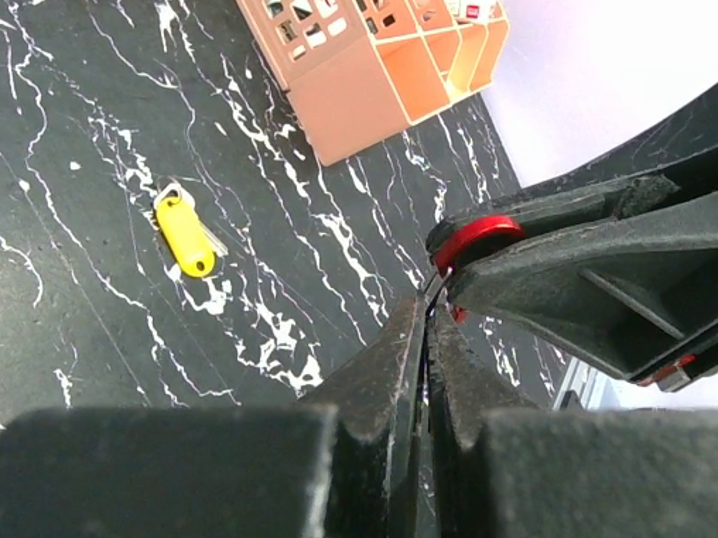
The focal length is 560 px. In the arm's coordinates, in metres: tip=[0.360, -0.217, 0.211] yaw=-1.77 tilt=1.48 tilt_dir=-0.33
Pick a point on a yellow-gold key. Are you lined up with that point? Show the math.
Yellow-gold key: pixel (191, 240)
Going straight down, the gripper lands at: (423, 311)
Gap right in the picture: about 0.031 m, ignoring height (the point only appears left of the landing spot because of the viewpoint)
Gap up in the picture: about 0.102 m
Picture right, in the arm's axes = (cos(yaw), sin(yaw)) = (cos(-1.77), sin(-1.77)) = (-0.198, -0.980)
Picture up, in the arm's axes = (-sin(yaw), cos(yaw)) = (0.980, -0.198)
Move = gap right * picture right + gap up * picture up = 0.031 * (-0.198, -0.980) + 0.102 * (0.980, -0.198) = (0.094, -0.051) m
New position = tip + move = (0.360, -0.217) + (0.094, -0.051) = (0.454, -0.268) m
Distance to move = sqrt(0.094^2 + (-0.051)^2) = 0.107 m
Lined up (within 0.02 m)? 0.107 >= 0.02, so no
